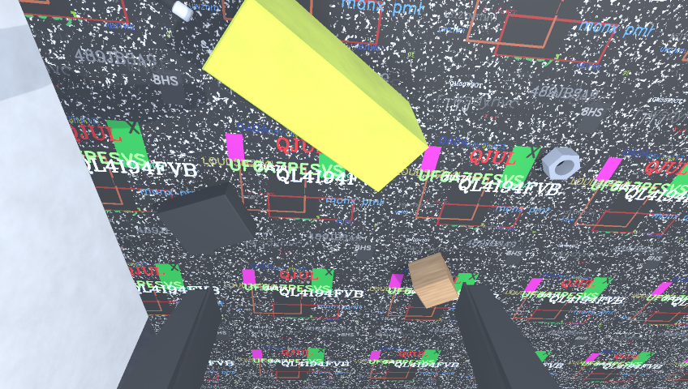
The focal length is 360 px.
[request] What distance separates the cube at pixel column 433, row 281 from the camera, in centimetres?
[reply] Close to 47.3 cm.
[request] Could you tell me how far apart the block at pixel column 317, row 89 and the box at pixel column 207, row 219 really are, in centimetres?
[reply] Around 23.4 cm.
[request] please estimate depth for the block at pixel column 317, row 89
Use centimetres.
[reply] Close to 25.6 cm.
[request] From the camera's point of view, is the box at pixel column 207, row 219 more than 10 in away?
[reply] Yep
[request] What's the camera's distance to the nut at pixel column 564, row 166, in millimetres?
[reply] It's about 412 mm away.
